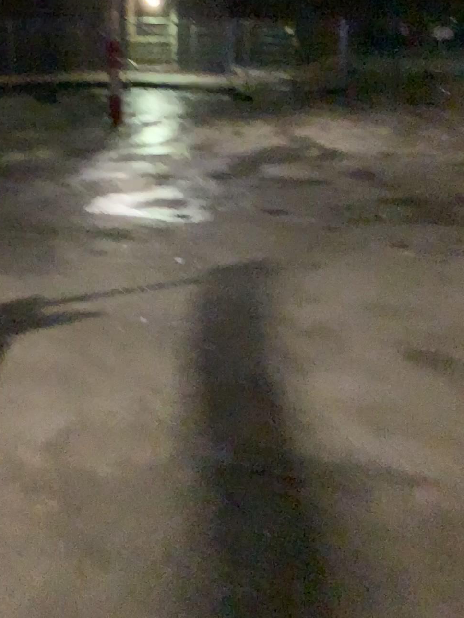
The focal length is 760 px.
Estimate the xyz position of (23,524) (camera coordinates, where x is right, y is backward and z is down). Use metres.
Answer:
(-0.71, -2.64, 0.74)

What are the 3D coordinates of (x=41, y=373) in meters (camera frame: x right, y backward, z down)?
(-0.92, -3.68, 0.31)

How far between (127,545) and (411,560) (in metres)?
0.91

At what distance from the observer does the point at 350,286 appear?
4.88 meters

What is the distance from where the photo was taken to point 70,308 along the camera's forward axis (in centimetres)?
447

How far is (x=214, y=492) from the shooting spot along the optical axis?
2.82m

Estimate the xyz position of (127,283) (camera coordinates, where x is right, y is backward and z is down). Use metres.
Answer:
(-0.67, -4.91, -0.17)

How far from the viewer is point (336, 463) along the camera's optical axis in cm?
298

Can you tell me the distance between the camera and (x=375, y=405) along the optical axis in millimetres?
3391

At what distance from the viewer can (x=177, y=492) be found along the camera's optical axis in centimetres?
282

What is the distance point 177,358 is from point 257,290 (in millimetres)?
1127

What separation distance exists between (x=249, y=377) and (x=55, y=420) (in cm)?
93

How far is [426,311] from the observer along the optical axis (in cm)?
443

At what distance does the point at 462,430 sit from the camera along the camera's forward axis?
126 inches

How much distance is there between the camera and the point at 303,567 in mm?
2457
